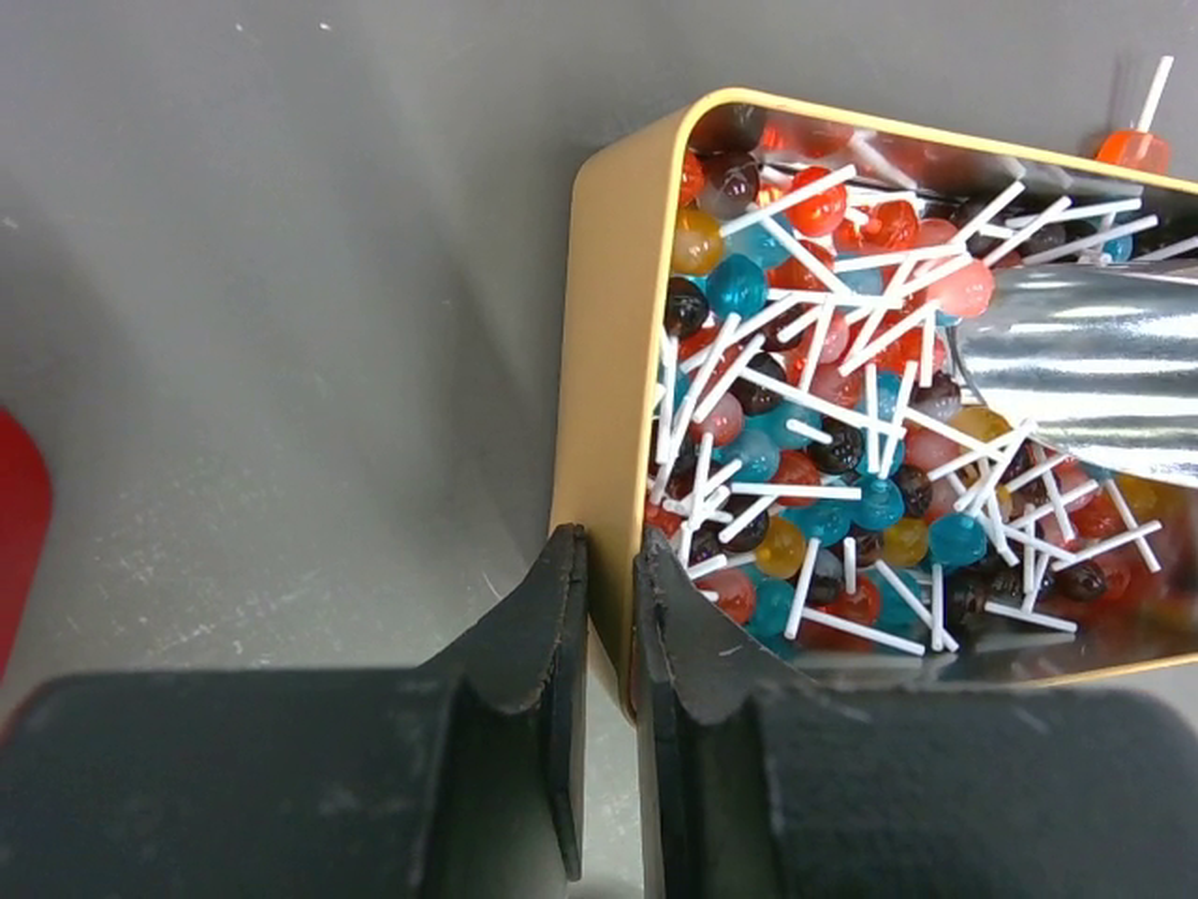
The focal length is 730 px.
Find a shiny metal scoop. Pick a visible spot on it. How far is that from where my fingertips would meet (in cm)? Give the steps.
Where the fingertips would meet: at (613, 545), depth ≈ 14.9 cm
Shiny metal scoop: at (1082, 351), depth ≈ 17.3 cm
Ahead = object depth - fingertip depth = 17.3 - 14.9 = 2.4 cm
Right of the fingertips ≈ 11.2 cm
Down from the fingertips ≈ -4.3 cm
Straight-line distance = √(ahead² + right² + down²) = √(2.4² + 11.2² + (-4.3)²) = 12.2 cm
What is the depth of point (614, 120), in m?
0.160
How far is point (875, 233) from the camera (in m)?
0.166
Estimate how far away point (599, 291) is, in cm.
14.0
